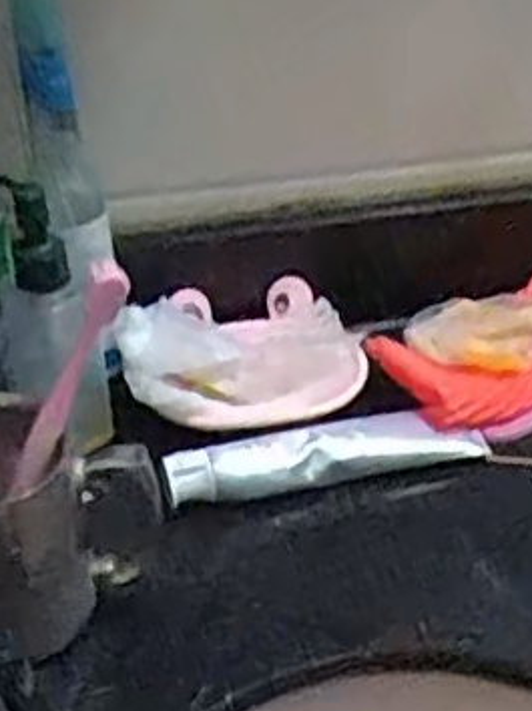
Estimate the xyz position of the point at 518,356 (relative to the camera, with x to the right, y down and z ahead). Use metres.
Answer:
(0.153, 0.001, 0.677)

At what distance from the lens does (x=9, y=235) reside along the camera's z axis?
59.1 cm

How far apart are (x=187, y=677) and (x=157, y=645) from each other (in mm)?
23

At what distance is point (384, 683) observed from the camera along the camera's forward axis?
20.77 inches

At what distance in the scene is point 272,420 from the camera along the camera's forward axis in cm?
64.0

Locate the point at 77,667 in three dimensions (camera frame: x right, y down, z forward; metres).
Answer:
(-0.086, 0.141, 0.500)

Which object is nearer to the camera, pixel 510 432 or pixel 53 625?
pixel 53 625

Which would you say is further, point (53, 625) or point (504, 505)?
point (504, 505)

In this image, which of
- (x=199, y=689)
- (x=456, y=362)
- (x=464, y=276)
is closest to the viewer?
(x=199, y=689)

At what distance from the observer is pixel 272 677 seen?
1.681 feet

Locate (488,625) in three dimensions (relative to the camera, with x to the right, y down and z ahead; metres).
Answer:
(0.110, 0.133, 0.539)

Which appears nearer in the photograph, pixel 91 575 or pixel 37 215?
pixel 91 575

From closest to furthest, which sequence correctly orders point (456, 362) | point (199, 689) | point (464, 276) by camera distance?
point (199, 689)
point (456, 362)
point (464, 276)

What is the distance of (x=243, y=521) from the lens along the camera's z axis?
590 mm

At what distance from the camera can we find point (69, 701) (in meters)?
0.484

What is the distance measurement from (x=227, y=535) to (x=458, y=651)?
0.134 m

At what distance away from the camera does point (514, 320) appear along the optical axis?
0.685 metres

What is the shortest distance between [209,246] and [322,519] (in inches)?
7.45

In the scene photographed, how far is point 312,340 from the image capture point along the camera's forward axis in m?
0.670

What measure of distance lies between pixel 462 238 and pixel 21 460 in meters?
0.353

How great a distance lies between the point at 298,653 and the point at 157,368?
0.188 metres

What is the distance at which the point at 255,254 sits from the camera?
69.8cm

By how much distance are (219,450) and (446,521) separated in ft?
0.420
